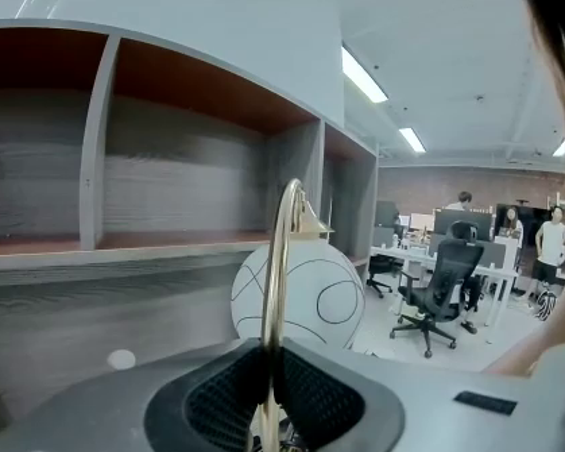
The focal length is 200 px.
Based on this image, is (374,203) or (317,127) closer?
(317,127)

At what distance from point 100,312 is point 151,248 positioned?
196 mm

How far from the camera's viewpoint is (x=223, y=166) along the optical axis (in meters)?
0.34

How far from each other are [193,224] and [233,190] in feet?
0.32

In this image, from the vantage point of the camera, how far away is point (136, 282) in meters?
0.26

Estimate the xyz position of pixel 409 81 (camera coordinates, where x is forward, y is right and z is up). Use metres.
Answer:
(2.053, 1.569, 1.787)

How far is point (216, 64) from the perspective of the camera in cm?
18.8

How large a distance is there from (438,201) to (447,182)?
456 millimetres

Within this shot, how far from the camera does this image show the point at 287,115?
31.3 cm

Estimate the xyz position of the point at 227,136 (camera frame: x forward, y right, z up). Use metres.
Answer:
(0.345, -0.097, 0.161)

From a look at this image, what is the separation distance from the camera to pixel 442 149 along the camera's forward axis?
3.71 m

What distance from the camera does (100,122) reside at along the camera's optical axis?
132 mm

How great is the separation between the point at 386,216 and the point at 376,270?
914mm

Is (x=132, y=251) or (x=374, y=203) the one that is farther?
(x=374, y=203)

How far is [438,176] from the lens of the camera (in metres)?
3.97

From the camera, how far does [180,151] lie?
0.29m
